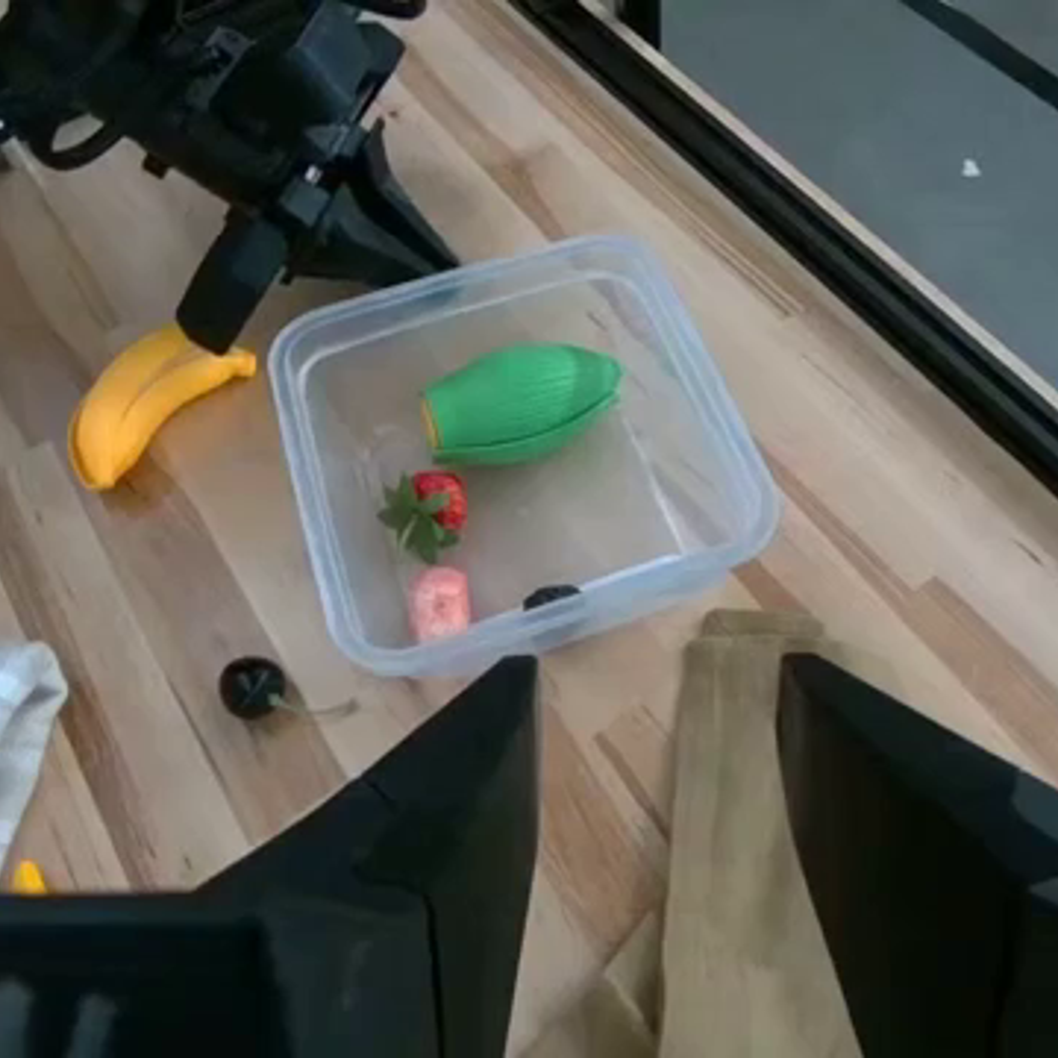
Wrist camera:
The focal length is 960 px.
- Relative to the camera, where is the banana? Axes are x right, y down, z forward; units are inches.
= (-7.6, -3.0, 17.5)
